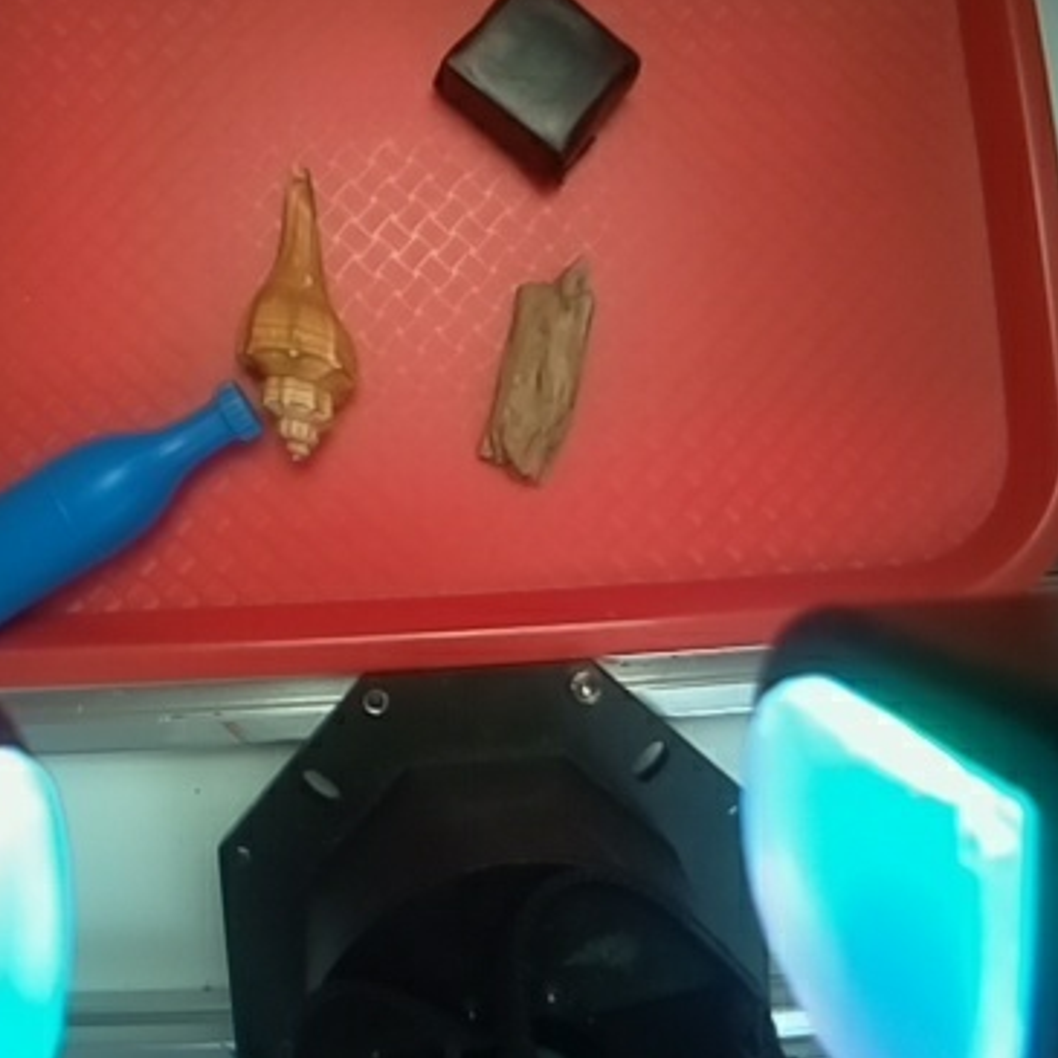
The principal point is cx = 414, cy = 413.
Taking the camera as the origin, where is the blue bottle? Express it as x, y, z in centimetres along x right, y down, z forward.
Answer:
(-9.2, 3.0, 25.4)
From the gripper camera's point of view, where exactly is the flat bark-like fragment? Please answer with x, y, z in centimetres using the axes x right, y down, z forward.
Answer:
(3.6, -0.9, 27.5)
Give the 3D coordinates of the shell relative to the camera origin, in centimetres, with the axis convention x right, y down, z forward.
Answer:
(-3.3, -2.4, 26.3)
